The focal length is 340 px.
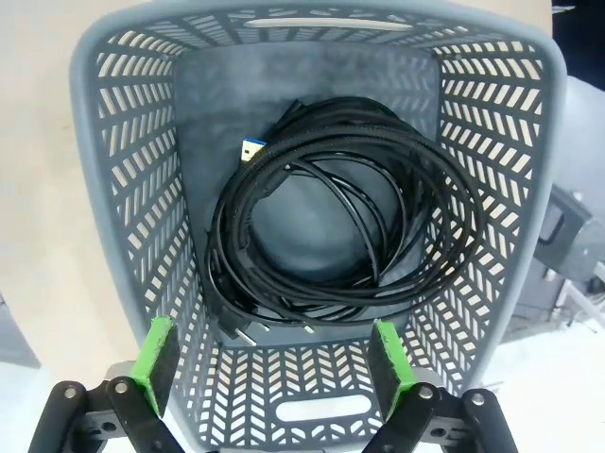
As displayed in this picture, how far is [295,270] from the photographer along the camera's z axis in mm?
300

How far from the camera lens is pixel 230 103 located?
0.230 metres

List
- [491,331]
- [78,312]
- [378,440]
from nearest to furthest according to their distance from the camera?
[378,440] → [491,331] → [78,312]

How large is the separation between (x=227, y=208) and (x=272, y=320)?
114 millimetres

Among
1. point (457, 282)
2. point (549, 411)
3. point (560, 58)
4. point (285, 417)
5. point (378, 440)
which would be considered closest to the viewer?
point (378, 440)

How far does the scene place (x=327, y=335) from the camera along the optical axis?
13.42 inches

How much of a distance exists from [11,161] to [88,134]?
0.209 metres

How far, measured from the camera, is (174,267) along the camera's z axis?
0.222 m

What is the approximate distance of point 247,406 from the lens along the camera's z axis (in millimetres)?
278

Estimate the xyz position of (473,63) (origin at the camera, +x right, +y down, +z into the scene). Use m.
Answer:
(0.111, -0.111, 0.186)

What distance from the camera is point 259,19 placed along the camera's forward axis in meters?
0.131

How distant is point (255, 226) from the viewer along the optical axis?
27.8 centimetres

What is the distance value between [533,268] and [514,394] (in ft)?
2.166

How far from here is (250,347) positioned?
0.336 metres

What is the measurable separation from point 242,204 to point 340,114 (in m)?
0.089

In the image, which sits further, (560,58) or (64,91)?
(64,91)

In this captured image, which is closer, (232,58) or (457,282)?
(232,58)

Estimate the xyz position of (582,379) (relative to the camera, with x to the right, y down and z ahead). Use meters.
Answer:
(1.558, 0.812, 1.322)

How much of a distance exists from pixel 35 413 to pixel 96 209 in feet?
6.077

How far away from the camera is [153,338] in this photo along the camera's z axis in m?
0.112

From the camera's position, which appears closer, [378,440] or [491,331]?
[378,440]

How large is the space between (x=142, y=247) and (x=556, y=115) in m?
0.227

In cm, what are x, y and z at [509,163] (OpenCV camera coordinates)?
(12.1, -4.1, 17.4)
